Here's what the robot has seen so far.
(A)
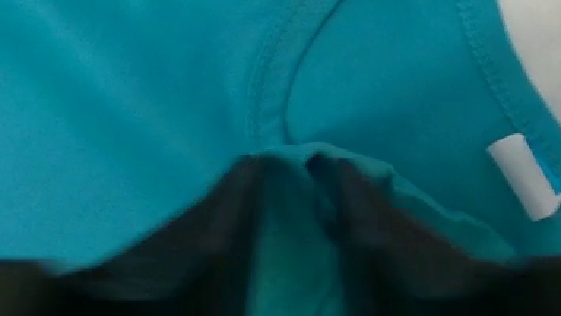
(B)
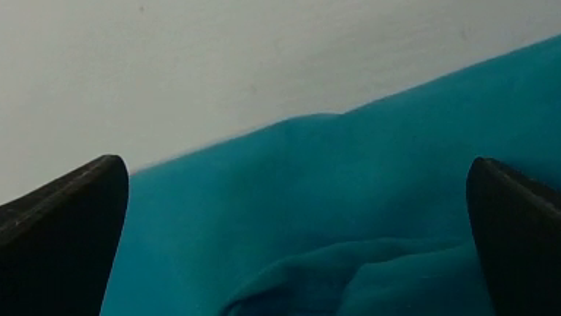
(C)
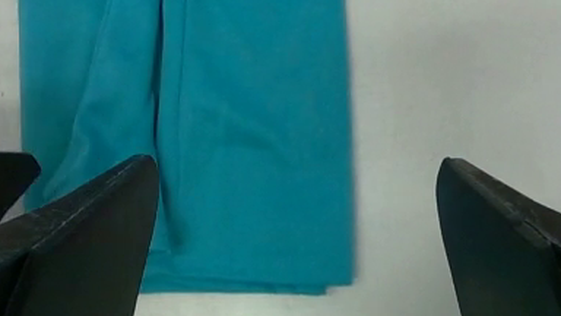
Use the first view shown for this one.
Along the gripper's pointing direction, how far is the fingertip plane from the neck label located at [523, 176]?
about 14mm
